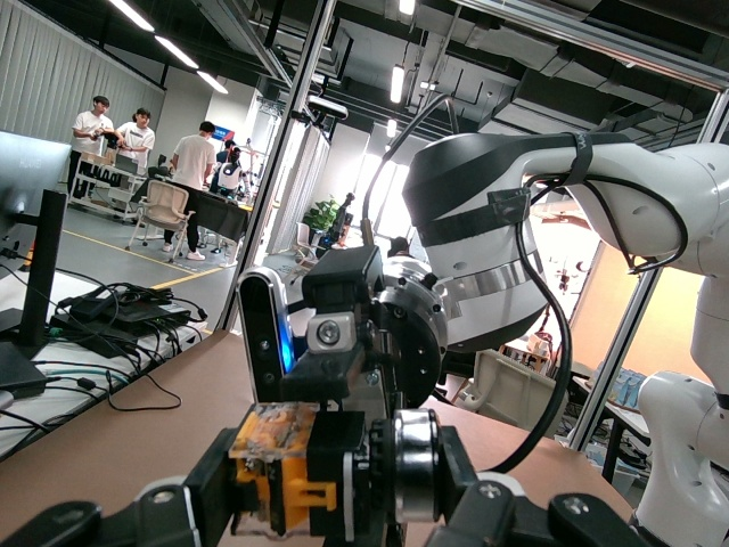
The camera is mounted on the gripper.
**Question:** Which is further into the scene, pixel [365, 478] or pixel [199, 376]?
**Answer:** Pixel [199, 376]

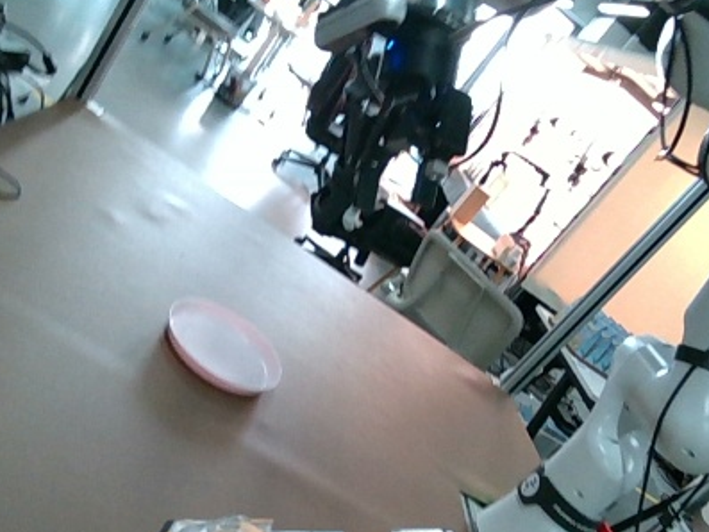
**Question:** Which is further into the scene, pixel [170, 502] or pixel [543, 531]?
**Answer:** Pixel [543, 531]

